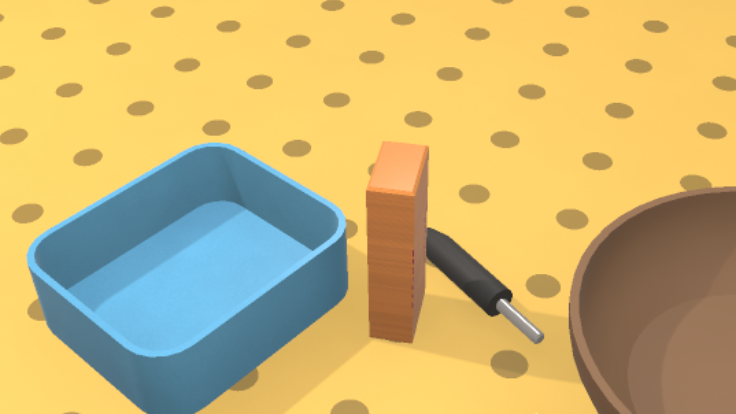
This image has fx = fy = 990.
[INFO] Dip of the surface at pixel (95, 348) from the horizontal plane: 90 deg
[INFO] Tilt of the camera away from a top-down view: 50 deg
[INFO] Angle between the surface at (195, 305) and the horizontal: 0 deg
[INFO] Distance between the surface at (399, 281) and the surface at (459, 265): 34 mm
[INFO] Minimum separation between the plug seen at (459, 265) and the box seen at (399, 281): 8 mm
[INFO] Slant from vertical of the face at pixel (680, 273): 47 deg
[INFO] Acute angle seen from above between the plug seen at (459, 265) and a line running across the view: 56 deg
